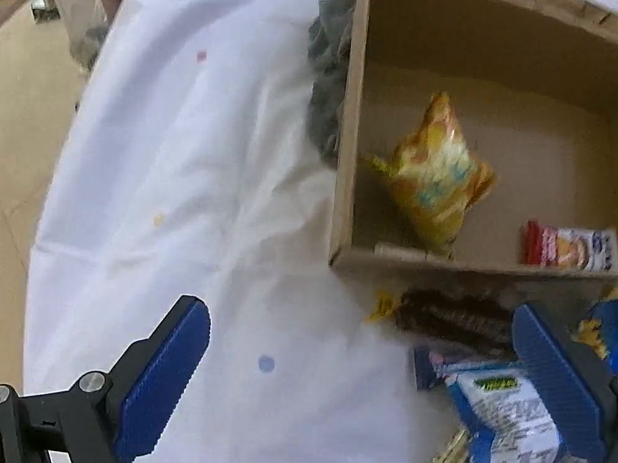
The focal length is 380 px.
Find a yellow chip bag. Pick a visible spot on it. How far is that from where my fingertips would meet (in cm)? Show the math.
Where the fingertips would meet: pixel (359, 294), depth ≈ 13.1 cm
Yellow chip bag: pixel (433, 176), depth ≈ 22.2 cm
Forward = object depth - fingertip depth = 22.2 - 13.1 = 9.1 cm
Right of the fingertips ≈ 4.3 cm
Down from the fingertips ≈ -4.5 cm
Distance = √(forward² + right² + down²) = √(9.1² + 4.3² + (-4.5)²) = 11.0 cm
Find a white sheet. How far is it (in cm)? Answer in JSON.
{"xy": [209, 145], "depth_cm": 29.2}
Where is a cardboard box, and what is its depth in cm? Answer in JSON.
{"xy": [352, 108], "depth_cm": 19.7}
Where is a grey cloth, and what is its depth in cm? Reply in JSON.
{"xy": [327, 89], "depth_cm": 32.2}
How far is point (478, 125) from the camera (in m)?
0.31
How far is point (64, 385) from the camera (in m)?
0.17
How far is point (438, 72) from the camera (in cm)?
32.2
